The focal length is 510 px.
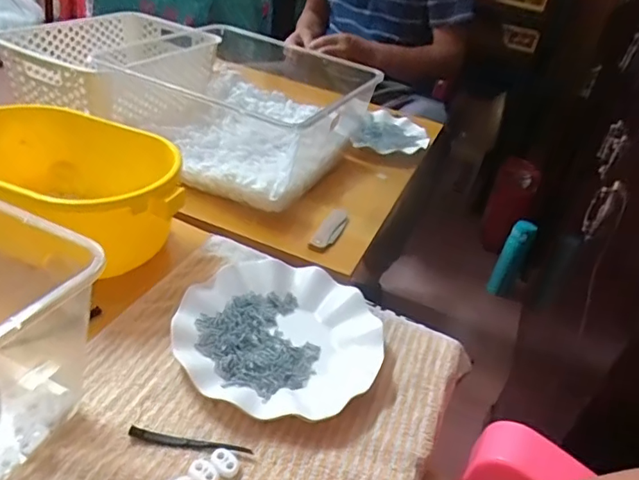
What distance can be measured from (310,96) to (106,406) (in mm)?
885

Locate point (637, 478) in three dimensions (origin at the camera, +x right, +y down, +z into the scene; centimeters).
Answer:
(21.8, 16.3, 35.0)

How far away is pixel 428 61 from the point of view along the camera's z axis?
132.0cm

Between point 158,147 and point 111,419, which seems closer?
point 111,419

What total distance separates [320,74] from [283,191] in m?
0.666

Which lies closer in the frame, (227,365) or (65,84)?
(227,365)

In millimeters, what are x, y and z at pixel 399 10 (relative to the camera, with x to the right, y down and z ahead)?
(204, -586, 1303)

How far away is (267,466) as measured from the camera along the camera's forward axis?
36.9cm

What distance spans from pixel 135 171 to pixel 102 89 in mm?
185

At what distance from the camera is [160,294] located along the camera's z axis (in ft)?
1.631

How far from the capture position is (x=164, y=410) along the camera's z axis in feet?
1.295

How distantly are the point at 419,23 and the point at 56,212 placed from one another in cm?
110.8

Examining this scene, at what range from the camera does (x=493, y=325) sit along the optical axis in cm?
142.9

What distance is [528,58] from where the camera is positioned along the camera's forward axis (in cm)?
168.3

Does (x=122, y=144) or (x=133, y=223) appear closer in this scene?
(x=133, y=223)

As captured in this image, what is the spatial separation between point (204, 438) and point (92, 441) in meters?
0.079

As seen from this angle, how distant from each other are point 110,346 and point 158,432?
3.82 inches

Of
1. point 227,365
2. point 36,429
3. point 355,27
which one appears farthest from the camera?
point 355,27

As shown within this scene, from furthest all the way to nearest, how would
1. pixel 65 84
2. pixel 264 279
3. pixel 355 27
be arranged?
pixel 355 27, pixel 65 84, pixel 264 279

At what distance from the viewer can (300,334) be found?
471mm

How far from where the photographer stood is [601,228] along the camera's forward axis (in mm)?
674

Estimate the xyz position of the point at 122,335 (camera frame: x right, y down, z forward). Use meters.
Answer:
(-0.172, 0.084, 0.446)

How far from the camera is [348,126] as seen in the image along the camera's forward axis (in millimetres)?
857
